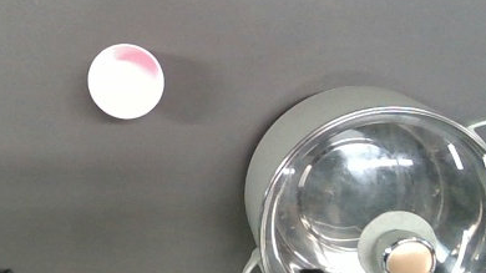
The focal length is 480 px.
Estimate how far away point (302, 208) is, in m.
0.540
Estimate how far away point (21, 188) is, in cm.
59.8
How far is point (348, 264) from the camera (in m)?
0.535
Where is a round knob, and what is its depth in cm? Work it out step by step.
Pixel: (409, 258)
Edges: (383, 261), (435, 261)
Size in the image = 435 - 383 = 52 px
Real size ≈ 4.4 cm
Distance = focal length × real size / size in the image = 480 × 4.4 / 52 = 40.6 cm
